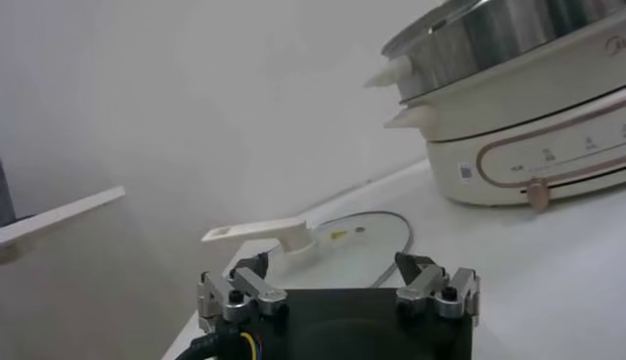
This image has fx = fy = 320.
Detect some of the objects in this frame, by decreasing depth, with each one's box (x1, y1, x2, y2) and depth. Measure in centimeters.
1. white handle: [202, 218, 314, 252], 43.0 cm
2. white handle: [364, 56, 413, 87], 37.3 cm
3. white handle: [384, 105, 437, 131], 37.0 cm
4. white electric cooker: [368, 0, 626, 210], 29.4 cm

